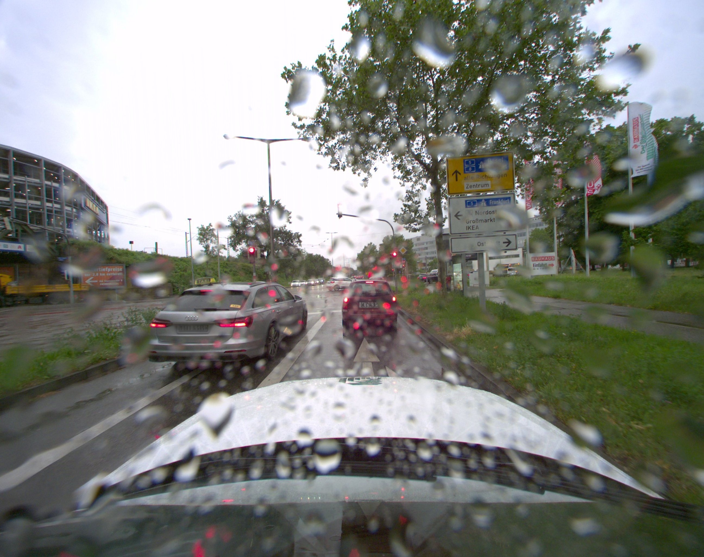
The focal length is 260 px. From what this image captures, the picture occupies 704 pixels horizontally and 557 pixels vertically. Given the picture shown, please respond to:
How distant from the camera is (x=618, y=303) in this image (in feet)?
32.1

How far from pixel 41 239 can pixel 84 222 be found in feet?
179

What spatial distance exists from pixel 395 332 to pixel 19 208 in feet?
275

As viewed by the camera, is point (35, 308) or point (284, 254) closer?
point (35, 308)

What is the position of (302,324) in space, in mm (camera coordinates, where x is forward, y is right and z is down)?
(7613, -1587, 1367)

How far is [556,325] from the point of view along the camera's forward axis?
568cm

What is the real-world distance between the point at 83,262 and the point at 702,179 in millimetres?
46863

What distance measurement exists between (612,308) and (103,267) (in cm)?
4389

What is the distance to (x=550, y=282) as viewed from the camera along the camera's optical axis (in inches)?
636

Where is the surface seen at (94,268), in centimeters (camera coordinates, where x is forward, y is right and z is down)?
(3013, -3007, -95)

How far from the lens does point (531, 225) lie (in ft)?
24.7

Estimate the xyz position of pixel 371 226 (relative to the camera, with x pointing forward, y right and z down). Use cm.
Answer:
(1791, 100, -334)

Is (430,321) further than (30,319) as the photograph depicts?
No

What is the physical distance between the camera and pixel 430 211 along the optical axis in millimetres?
8194

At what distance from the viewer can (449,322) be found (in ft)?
23.9

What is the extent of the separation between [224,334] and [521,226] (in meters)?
8.04

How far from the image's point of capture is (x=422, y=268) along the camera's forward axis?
8.32 m

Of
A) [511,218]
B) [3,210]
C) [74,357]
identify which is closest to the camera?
[74,357]

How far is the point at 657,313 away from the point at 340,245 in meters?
9.53

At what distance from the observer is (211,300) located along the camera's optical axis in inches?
164

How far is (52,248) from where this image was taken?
28706mm

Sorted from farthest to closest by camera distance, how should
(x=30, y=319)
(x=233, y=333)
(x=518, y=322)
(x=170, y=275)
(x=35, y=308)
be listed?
(x=170, y=275), (x=35, y=308), (x=30, y=319), (x=518, y=322), (x=233, y=333)

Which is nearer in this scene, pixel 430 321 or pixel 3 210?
pixel 430 321
